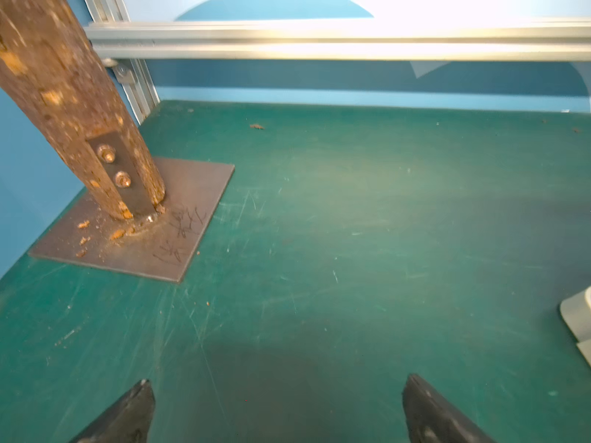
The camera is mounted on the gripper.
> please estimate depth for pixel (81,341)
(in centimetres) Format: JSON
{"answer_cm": 14.7}
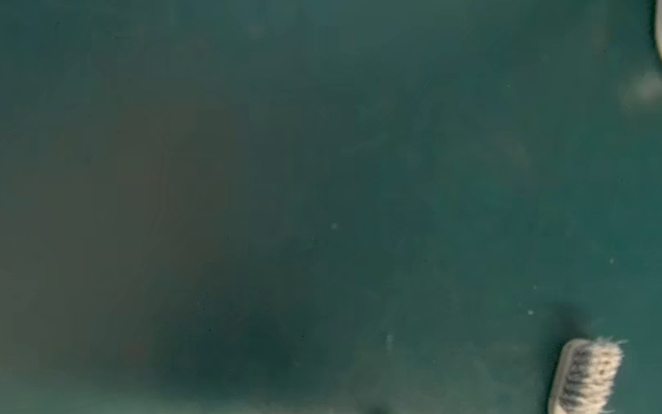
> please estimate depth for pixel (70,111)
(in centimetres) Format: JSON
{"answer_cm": 15.1}
